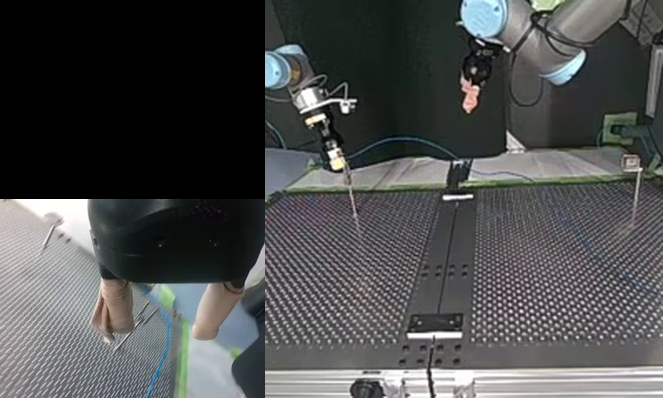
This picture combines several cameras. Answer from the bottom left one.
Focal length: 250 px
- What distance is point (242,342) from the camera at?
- Approx. 120 cm
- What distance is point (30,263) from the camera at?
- Approx. 73 cm
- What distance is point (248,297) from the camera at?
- Approx. 148 cm
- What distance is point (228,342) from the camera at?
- Approx. 114 cm
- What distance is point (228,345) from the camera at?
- Approx. 113 cm
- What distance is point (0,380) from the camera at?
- Approx. 46 cm
